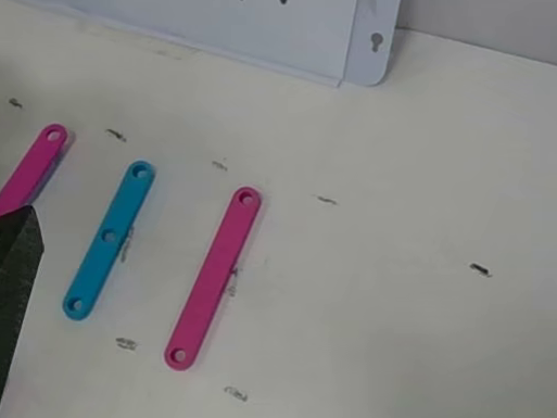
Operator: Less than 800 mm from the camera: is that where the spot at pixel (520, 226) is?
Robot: Yes
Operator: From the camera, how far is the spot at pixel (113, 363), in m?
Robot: 0.430 m
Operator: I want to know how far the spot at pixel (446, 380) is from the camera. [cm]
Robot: 40.5 cm
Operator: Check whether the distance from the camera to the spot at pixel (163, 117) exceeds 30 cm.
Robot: Yes
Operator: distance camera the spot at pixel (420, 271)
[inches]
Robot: 17.3 in
